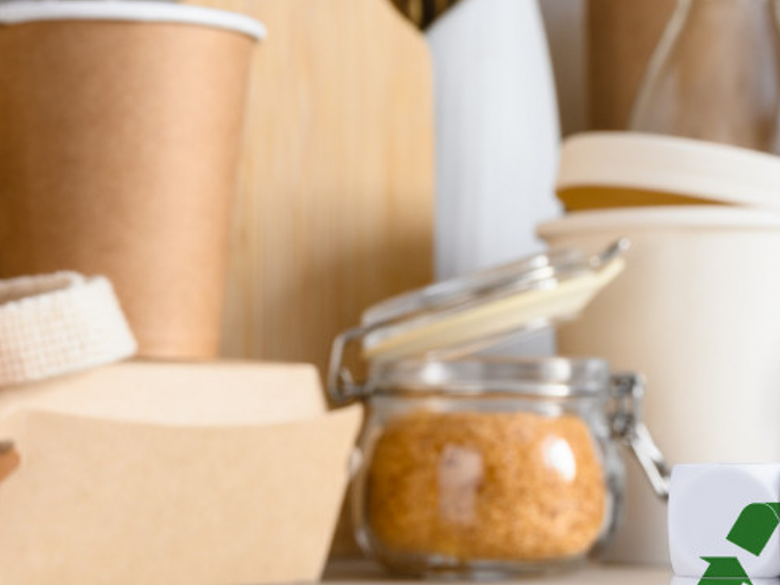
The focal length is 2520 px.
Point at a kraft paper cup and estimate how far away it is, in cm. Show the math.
Location: (119, 152)
Endpoints: (75, 0), (176, 357)
Size in pixels = sqrt((176 - 75)^2 + (357 - 0)^2) = 371 px
Actual size ≈ 11.7 cm
Depth = focal length * actual size / size in pixels = 2520 * 11.7 / 371 = 79.5 cm
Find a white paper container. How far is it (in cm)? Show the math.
Location: (715, 340)
Endpoints: (668, 558), (709, 210)
Size in pixels = sqrt((709 - 668)^2 + (558 - 210)^2) = 350 px
Actual size ≈ 12.3 cm
Depth = focal length * actual size / size in pixels = 2520 * 12.3 / 350 = 88.6 cm
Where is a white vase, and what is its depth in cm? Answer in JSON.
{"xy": [493, 124], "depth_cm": 95.8}
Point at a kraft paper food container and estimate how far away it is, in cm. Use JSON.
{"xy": [126, 479], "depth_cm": 76.2}
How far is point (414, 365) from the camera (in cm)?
83.3
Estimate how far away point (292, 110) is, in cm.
92.7
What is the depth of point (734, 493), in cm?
60.3
